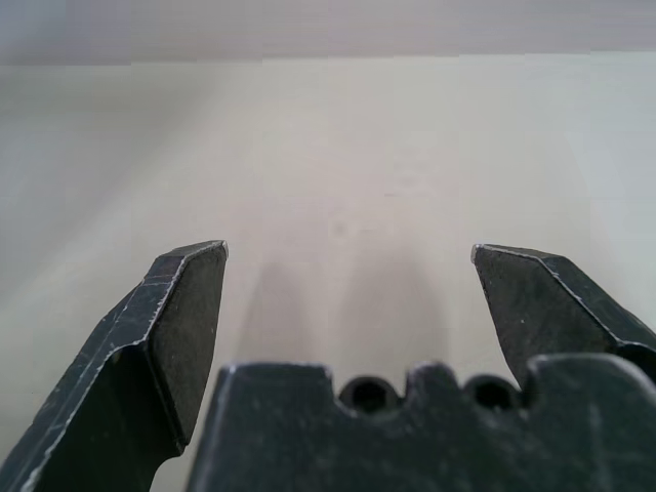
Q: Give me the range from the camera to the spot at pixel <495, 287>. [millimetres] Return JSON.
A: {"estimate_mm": 93}
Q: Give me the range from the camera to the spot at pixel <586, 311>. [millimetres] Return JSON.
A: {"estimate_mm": 64}
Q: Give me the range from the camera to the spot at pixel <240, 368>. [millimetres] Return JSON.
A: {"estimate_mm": 53}
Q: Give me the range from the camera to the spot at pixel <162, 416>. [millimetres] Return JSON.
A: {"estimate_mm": 64}
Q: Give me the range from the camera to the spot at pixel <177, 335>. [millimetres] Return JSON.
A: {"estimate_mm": 67}
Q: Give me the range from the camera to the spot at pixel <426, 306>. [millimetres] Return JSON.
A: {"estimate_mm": 118}
